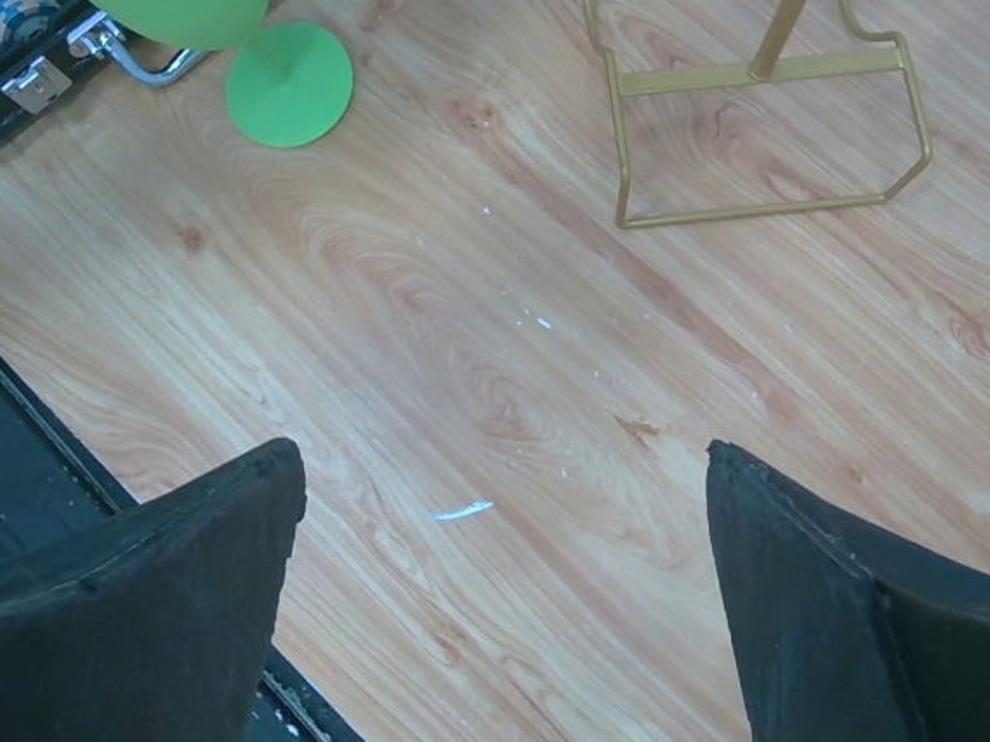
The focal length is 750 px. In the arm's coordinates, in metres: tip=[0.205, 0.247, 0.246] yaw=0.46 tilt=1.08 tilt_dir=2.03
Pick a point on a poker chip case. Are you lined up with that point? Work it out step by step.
Poker chip case: pixel (32, 46)
Where the gripper would land if lowered straight down: (522, 497)
Error right in the image ≈ -0.256 m
Error up in the image ≈ 0.232 m
Image right, in the arm's axes = (cos(yaw), sin(yaw)) = (cos(0.46), sin(0.46)) = (0.896, 0.444)
Image up, in the arm's axes = (-sin(yaw), cos(yaw)) = (-0.444, 0.896)
Move = error right × image right + error up × image up = -0.256 × (0.896, 0.444) + 0.232 × (-0.444, 0.896) = (-0.332, 0.094) m
Target = tip + move = (0.205, 0.247) + (-0.332, 0.094) = (-0.127, 0.341) m
Distance to move = √((-0.332)² + 0.094²) = 0.345 m
Lined up (within 0.02 m)? 0.345 ≥ 0.02, so no
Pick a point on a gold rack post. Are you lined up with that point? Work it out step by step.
Gold rack post: pixel (768, 68)
Where the gripper would land if lowered straight down: (522, 497)
Error right in the image ≈ 0.120 m
Error up in the image ≈ 0.202 m
Image right, in the arm's axes = (cos(yaw), sin(yaw)) = (cos(0.46), sin(0.46)) = (0.896, 0.444)
Image up, in the arm's axes = (-sin(yaw), cos(yaw)) = (-0.444, 0.896)
Move = error right × image right + error up × image up = 0.120 × (0.896, 0.444) + 0.202 × (-0.444, 0.896) = (0.018, 0.234) m
Target = tip + move = (0.205, 0.247) + (0.018, 0.234) = (0.223, 0.481) m
Distance to move = √(0.018² + 0.234²) = 0.235 m
Lined up (within 0.02 m)? 0.235 ≥ 0.02, so no
